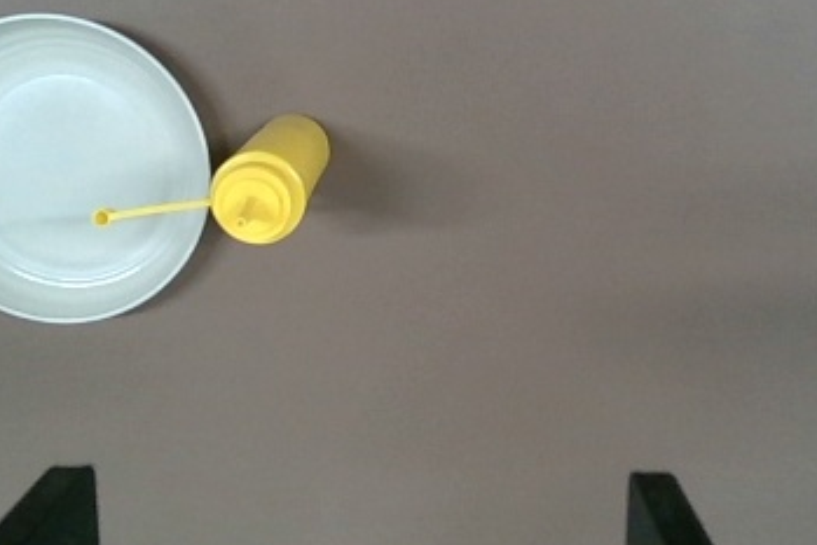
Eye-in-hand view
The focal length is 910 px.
How far is the yellow bottle in front of your fingers, counting only the gripper's forward direction? Answer: Approximately 280 mm
Across and up/down, how far is the yellow bottle from where the TCP is pointing? Answer: Left by 66 mm / up by 18 mm
